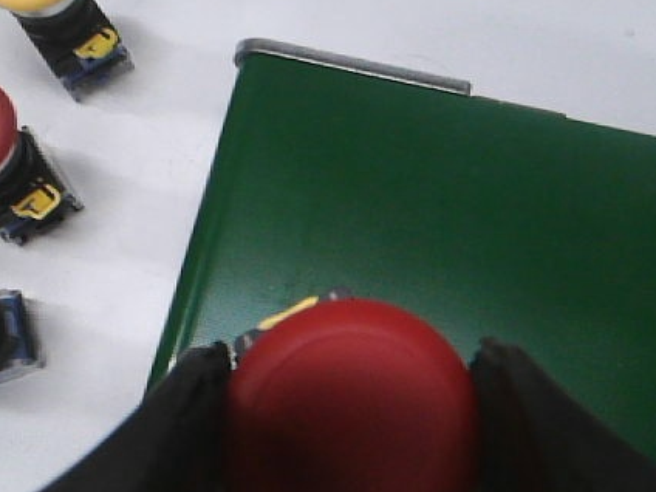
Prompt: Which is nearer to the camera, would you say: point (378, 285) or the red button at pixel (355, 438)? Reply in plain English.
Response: When point (378, 285) and the red button at pixel (355, 438) are compared by distance to the camera, the closer is the red button at pixel (355, 438).

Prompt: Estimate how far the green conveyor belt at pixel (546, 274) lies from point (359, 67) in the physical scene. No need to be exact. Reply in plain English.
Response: The segment joining point (359, 67) and the green conveyor belt at pixel (546, 274) has a length of 9 centimeters.

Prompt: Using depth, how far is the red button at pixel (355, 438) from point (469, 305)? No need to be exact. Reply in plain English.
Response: The distance of the red button at pixel (355, 438) from point (469, 305) is about 13 centimeters.

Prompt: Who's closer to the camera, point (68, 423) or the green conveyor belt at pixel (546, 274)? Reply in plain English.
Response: Depth-wise, of point (68, 423) and the green conveyor belt at pixel (546, 274), the nearer is the green conveyor belt at pixel (546, 274).

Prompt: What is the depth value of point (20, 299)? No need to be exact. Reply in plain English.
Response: The z-distance from the camera to point (20, 299) is 28 centimeters.

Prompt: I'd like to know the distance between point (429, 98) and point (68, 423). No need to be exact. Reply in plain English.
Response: The distance separating point (429, 98) and point (68, 423) is roughly 18 centimeters.

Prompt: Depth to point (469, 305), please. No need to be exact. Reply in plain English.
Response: The depth of point (469, 305) is 24 centimeters.

